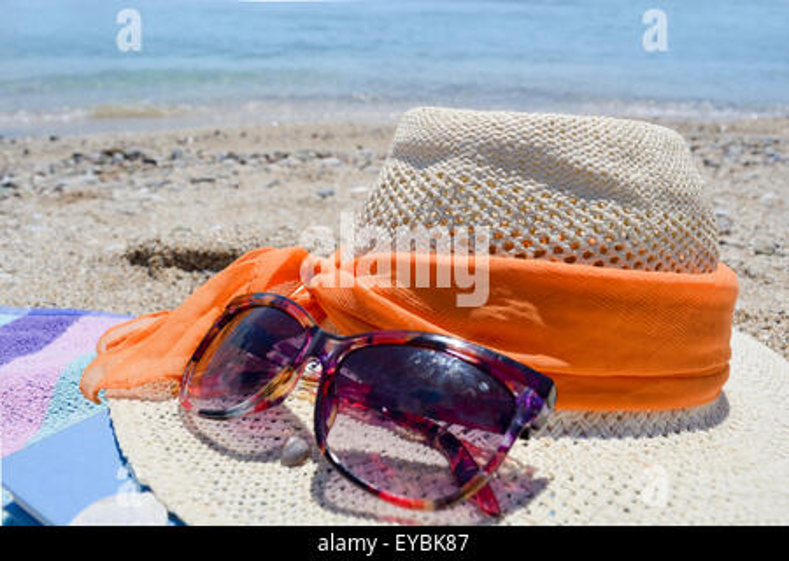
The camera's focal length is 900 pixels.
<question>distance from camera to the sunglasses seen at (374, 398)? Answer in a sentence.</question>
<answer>Seen from the camera, the sunglasses seen at (374, 398) lies at a depth of 366 millimeters.</answer>
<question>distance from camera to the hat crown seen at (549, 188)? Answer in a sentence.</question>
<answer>Seen from the camera, the hat crown seen at (549, 188) lies at a depth of 374 millimeters.</answer>
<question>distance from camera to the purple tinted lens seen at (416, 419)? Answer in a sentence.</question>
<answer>Seen from the camera, the purple tinted lens seen at (416, 419) lies at a depth of 360 millimeters.</answer>
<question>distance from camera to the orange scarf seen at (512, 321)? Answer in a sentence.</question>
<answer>Seen from the camera, the orange scarf seen at (512, 321) lies at a depth of 361 millimeters.</answer>
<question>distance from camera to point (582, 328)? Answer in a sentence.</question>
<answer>Seen from the camera, point (582, 328) lies at a depth of 357 millimeters.</answer>
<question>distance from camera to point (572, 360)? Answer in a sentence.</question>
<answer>Seen from the camera, point (572, 360) lies at a depth of 360 millimeters.</answer>
